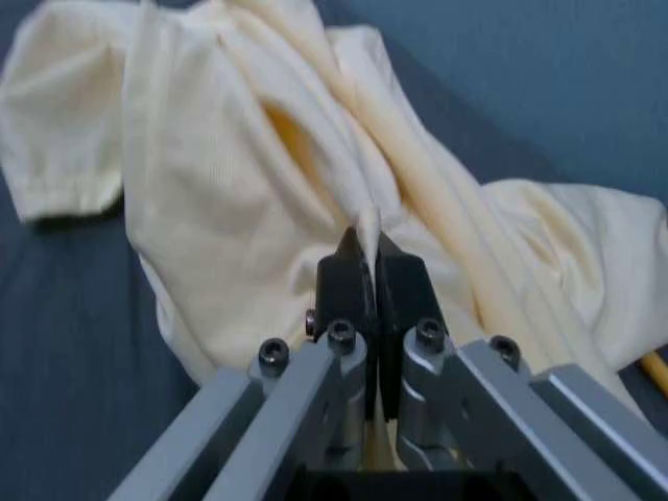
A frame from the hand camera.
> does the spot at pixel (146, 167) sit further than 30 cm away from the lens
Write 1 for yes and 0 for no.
0
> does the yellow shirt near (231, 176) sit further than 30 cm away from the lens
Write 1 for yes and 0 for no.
0
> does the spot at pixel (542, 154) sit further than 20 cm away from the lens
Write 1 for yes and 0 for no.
1
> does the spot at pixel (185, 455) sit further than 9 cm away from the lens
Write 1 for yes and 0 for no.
0
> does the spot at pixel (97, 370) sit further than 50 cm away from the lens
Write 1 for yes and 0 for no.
0
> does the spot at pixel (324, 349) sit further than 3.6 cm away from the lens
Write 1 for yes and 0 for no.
1
